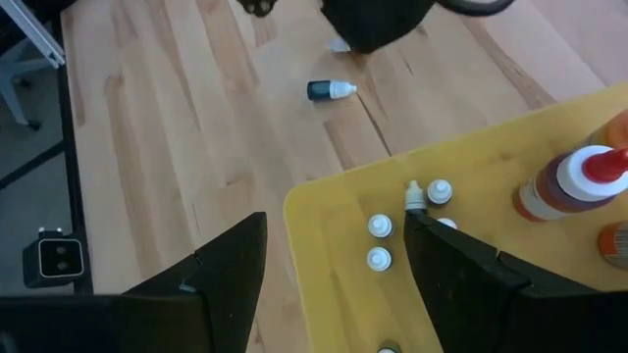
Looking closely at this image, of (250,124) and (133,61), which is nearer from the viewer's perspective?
(250,124)

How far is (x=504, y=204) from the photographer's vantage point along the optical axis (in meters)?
0.255

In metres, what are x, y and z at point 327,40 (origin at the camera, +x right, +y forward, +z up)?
(0.016, 0.347, 0.146)

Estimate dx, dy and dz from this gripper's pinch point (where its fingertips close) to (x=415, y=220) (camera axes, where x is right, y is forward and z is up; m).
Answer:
(0.022, -0.008, 0.004)

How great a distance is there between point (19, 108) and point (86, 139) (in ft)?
6.626

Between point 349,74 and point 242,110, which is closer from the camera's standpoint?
point 349,74

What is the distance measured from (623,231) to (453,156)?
0.390ft

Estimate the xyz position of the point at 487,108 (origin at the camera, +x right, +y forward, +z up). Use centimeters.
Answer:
(15.3, 27.7, 5.8)

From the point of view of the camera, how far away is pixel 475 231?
25.7 centimetres

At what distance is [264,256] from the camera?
0.299ft

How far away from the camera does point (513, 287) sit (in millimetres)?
61

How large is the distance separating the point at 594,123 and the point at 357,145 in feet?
0.617

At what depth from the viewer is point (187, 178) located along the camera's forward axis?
36.0 cm

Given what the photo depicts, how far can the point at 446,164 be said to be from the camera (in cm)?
27.7

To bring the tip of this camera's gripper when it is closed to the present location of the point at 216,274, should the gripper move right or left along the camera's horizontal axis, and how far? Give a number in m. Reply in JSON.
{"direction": "left", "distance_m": 0.030}

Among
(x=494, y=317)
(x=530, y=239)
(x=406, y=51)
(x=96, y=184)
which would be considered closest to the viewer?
(x=494, y=317)

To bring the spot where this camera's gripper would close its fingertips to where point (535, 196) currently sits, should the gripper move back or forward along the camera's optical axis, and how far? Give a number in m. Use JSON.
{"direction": "forward", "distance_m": 0.096}

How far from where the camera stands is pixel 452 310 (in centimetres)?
7.9

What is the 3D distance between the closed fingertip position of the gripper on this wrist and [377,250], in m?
0.143

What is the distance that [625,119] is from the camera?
17.5cm

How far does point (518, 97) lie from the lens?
27.2 centimetres

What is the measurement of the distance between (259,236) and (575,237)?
0.852 feet

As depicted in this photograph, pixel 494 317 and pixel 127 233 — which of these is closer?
pixel 494 317

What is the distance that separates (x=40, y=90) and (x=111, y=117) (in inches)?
82.18

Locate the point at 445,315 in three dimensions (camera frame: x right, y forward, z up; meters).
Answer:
(0.035, 0.083, -0.037)

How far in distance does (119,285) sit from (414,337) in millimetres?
313

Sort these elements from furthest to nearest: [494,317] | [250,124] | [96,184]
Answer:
[96,184] → [250,124] → [494,317]
